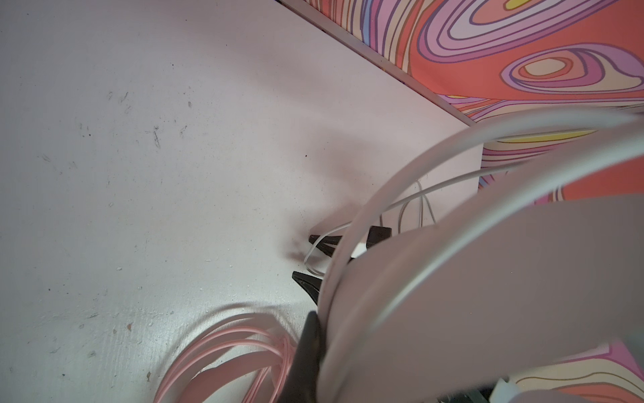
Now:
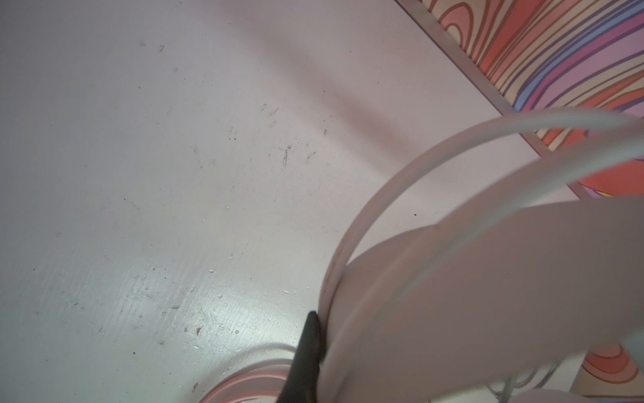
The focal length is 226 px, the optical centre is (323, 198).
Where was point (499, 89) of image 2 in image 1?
[346, 28]
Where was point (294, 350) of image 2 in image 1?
[236, 306]
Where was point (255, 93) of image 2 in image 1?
[94, 83]
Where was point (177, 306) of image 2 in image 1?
[95, 314]
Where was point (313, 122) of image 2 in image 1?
[173, 98]
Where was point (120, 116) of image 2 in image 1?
out of view
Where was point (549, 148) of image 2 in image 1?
[404, 70]
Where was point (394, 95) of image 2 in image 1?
[248, 54]
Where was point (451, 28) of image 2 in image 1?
out of view
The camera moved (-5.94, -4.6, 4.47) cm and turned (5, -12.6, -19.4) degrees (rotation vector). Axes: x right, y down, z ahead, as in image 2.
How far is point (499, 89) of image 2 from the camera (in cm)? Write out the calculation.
Same point in image 1: (346, 28)
Lens distortion: small, but non-square pixels can throw off triangulation
Depth ≈ 34.8 cm
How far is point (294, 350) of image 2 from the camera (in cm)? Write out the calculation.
Same point in image 1: (236, 306)
Lens distortion: small, but non-square pixels can throw off triangulation
Depth ≈ 28.2 cm
